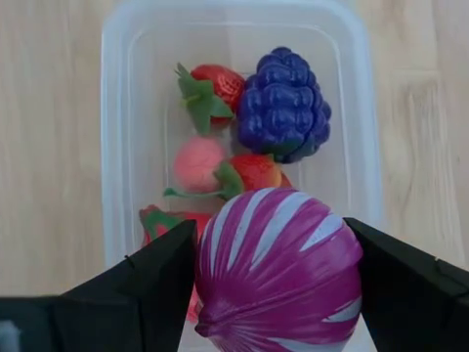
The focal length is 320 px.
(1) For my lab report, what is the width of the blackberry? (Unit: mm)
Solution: 52 mm
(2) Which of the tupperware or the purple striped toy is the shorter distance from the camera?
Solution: the purple striped toy
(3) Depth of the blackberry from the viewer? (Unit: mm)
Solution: 151 mm
